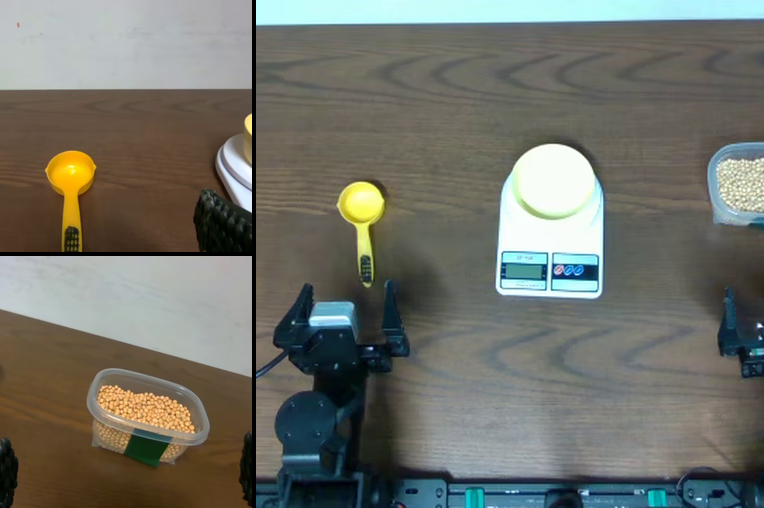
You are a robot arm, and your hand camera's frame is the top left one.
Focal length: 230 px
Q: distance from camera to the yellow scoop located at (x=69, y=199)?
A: 275 millimeters
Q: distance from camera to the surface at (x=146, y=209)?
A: 280 millimeters
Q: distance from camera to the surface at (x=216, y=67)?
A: 616 millimeters
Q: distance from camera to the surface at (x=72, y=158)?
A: 330 millimeters
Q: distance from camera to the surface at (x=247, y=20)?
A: 567 millimeters
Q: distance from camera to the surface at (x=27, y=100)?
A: 507 millimeters
